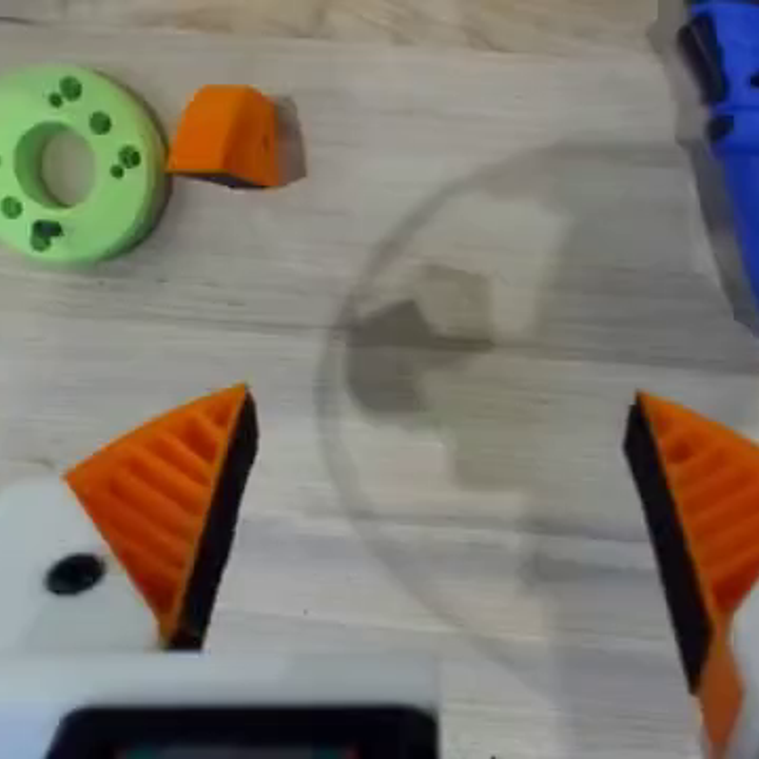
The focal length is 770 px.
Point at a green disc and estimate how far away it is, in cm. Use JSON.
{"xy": [45, 102], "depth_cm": 34.2}
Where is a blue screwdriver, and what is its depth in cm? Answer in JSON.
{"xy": [753, 51], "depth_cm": 30.8}
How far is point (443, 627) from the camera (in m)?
0.397
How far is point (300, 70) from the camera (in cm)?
35.5
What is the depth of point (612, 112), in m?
0.351
